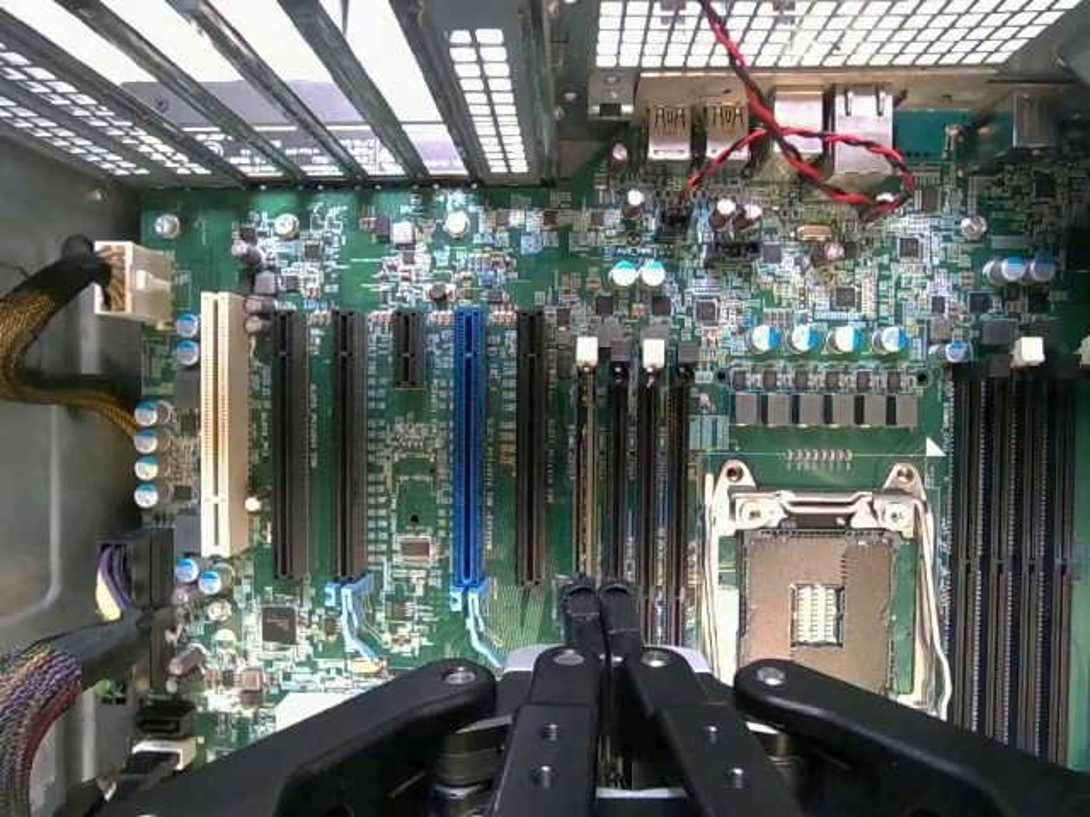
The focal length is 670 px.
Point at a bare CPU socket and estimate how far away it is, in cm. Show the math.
Location: (820, 588)
Opposite edges: (742, 607), (887, 612)
Size in the image = √((887 - 742)² + (612 - 607)²) = 145 px
True size ≈ 4.8 cm
Distance = focal length · true size / size in the image = 670 · 4.8 / 145 = 22.2 cm
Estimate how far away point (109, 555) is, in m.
0.20
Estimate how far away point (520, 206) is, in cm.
22.5
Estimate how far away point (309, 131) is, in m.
0.18
